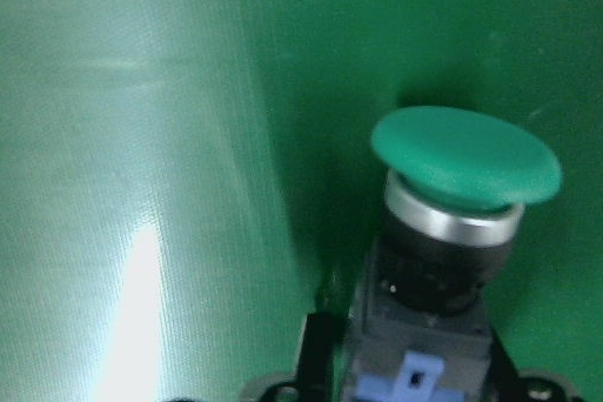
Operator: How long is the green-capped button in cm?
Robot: Measured along its longest side, the green-capped button is about 4.1 cm.
